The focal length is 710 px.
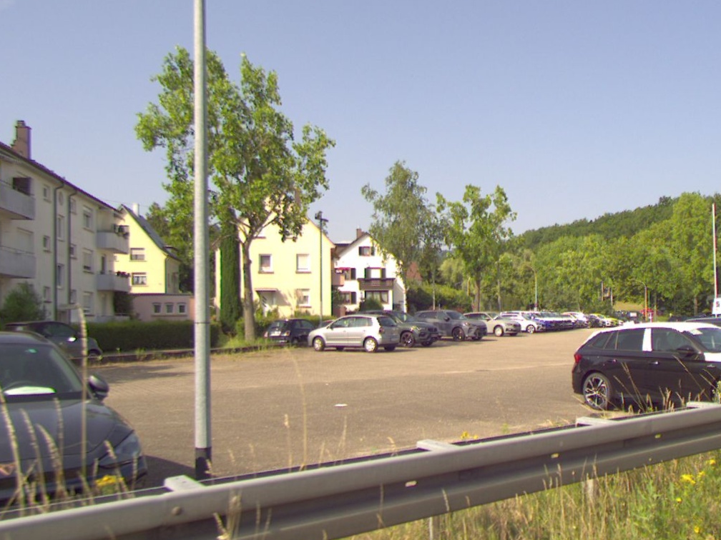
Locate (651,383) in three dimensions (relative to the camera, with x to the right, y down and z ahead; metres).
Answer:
(4.77, 1.78, 11.08)

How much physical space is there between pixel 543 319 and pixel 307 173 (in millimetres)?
31852

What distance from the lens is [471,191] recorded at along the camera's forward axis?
5559 centimetres

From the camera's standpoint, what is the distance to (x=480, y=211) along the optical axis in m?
56.1

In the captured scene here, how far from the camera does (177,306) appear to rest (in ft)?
193

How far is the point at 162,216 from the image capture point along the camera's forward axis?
28.7 m

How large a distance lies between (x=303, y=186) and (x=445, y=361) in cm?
972

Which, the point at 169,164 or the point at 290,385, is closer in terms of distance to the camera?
the point at 290,385

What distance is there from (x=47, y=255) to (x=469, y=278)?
103 ft

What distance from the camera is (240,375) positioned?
60.4 feet

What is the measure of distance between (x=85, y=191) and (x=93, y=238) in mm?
4405

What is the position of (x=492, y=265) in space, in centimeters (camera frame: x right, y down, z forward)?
(1052, -37, 5559)

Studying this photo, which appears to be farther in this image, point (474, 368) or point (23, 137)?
point (23, 137)

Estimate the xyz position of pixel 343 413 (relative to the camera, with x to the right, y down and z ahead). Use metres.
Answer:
(-0.24, 2.22, 11.37)

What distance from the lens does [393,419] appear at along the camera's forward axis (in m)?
10.8

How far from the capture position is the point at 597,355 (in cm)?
1209

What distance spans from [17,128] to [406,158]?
23.6 metres

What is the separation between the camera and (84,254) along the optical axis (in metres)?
48.3

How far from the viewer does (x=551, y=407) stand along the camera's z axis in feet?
39.5

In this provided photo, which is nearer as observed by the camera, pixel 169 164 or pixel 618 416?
pixel 618 416

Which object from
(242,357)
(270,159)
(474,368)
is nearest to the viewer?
(474,368)

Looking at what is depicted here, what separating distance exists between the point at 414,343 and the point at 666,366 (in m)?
22.1

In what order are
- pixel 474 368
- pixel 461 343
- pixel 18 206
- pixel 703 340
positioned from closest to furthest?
pixel 703 340 → pixel 474 368 → pixel 461 343 → pixel 18 206
